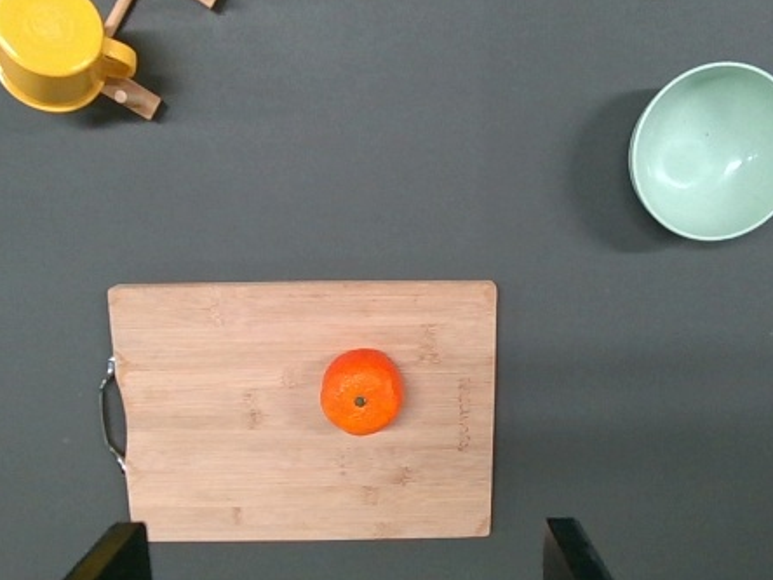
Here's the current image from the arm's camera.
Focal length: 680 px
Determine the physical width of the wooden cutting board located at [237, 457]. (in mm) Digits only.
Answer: 324
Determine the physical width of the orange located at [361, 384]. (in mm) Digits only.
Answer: 66
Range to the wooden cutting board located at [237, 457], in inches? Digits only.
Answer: 23.9
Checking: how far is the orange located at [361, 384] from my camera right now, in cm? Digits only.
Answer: 53.4
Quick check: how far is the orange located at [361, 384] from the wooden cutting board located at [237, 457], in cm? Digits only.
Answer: 15.4
